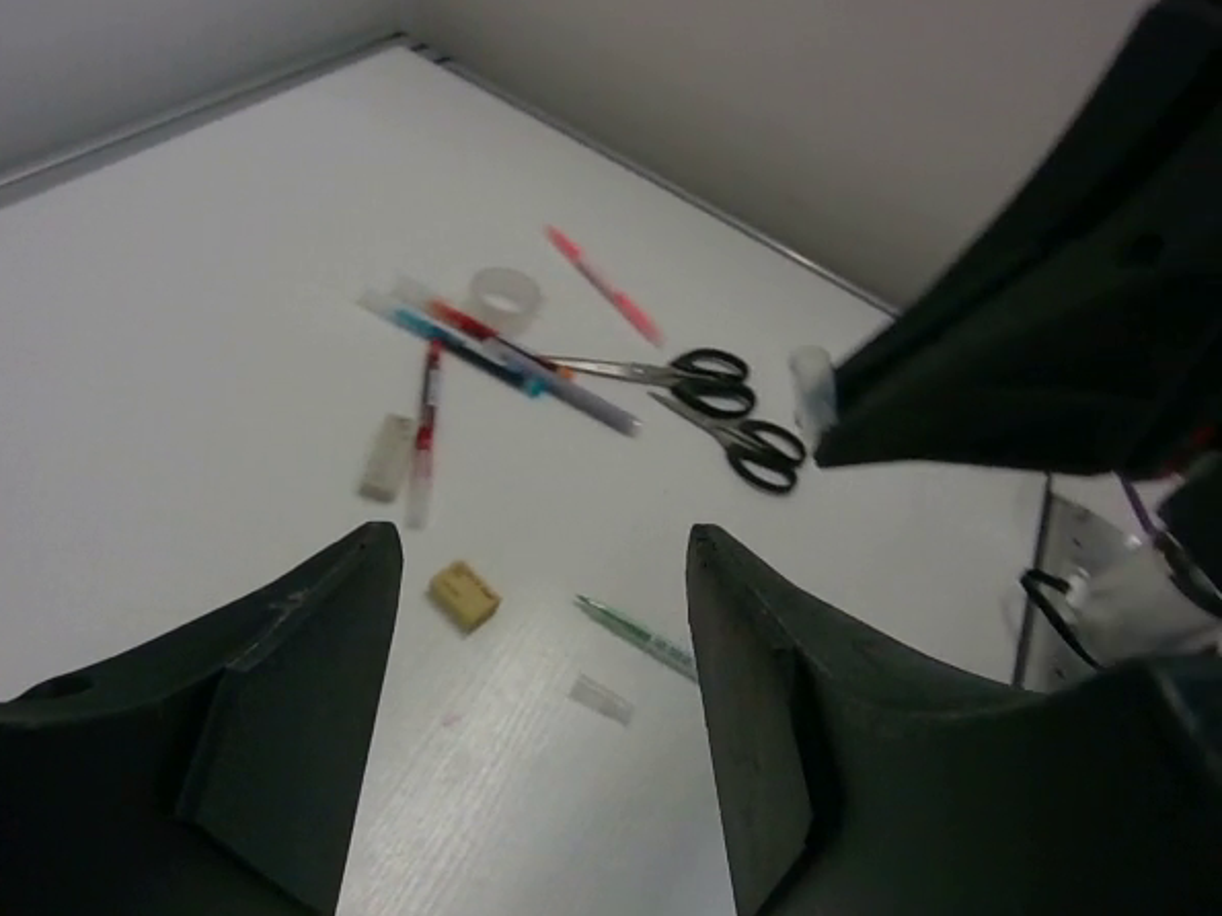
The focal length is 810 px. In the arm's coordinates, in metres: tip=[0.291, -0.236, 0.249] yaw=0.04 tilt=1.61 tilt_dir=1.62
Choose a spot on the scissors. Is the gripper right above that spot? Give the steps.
Scissors: at (709, 376)
Where the gripper would land: (417, 887)
Error right in the picture ≈ 0.166 m
Error up in the picture ≈ 0.338 m
Picture right, in the arm's axes = (cos(yaw), sin(yaw)) = (cos(0.04), sin(0.04)) = (0.999, 0.040)
Picture up, in the arm's axes = (-sin(yaw), cos(yaw)) = (-0.040, 0.999)
Move = error right × picture right + error up × picture up = 0.166 × (0.999, 0.040) + 0.338 × (-0.040, 0.999) = (0.152, 0.344) m
Target = tip + move = (0.291, -0.236) + (0.152, 0.344) = (0.443, 0.108) m
Length of the move = √(0.152² + 0.344²) = 0.376 m
Lined up (within 0.02 m)? 0.376 ≥ 0.02, so no
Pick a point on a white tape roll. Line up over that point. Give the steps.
White tape roll: at (504, 300)
Where the gripper would land: (417, 887)
Error right in the picture ≈ 0.014 m
Error up in the picture ≈ 0.380 m
Picture right, in the arm's axes = (cos(yaw), sin(yaw)) = (cos(0.04), sin(0.04)) = (0.999, 0.040)
Picture up, in the arm's axes = (-sin(yaw), cos(yaw)) = (-0.040, 0.999)
Move = error right × picture right + error up × picture up = 0.014 × (0.999, 0.040) + 0.380 × (-0.040, 0.999) = (-0.001, 0.380) m
Target = tip + move = (0.291, -0.236) + (-0.001, 0.380) = (0.290, 0.144) m
Length of the move = √((-0.001)² + 0.380²) = 0.380 m
Already lined up (within 0.02 m)? 0.380 ≥ 0.02, so no
